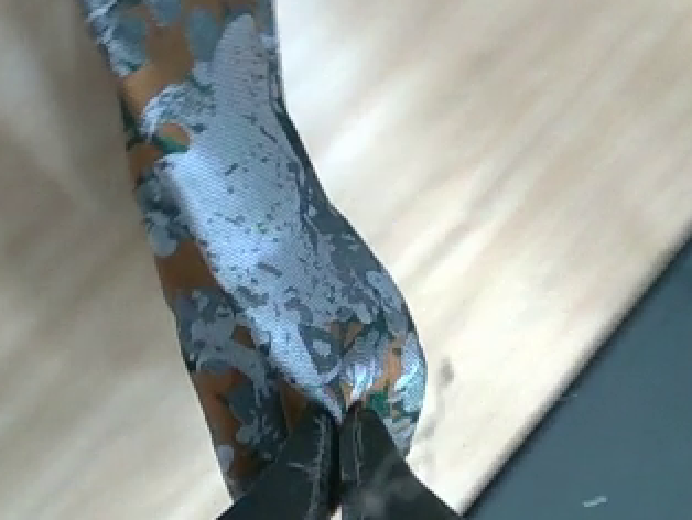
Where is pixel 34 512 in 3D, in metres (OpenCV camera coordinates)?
(-0.070, 0.057, 0.192)

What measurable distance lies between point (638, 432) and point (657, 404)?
0.011 metres

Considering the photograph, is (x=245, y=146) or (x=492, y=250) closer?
(x=245, y=146)

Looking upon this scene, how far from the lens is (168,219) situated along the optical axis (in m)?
0.143

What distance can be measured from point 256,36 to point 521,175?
110 millimetres

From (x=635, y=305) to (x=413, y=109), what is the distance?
0.102 meters

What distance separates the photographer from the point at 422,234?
0.225 meters

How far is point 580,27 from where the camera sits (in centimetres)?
23.5

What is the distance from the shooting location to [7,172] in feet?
0.577

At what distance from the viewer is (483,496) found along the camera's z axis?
25.3 cm

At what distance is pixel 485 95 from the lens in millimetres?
225

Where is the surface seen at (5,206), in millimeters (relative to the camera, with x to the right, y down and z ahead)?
(-69, -11, 177)

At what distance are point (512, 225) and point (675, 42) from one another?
0.244 ft

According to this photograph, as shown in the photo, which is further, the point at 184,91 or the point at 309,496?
the point at 184,91

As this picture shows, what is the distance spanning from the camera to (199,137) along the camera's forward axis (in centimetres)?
14.2

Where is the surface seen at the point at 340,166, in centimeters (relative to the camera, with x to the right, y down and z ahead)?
(-0.1, -2.2, 21.0)

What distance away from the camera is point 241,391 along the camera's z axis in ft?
0.465

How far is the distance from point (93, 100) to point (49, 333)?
5.0cm

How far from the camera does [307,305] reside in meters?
0.139

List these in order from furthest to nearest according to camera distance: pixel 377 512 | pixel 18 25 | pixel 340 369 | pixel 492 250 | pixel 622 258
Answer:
pixel 622 258 > pixel 492 250 > pixel 18 25 > pixel 340 369 > pixel 377 512

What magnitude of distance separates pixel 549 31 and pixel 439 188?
51 millimetres

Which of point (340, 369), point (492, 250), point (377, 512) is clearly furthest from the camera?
point (492, 250)

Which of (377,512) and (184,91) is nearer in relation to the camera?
(377,512)
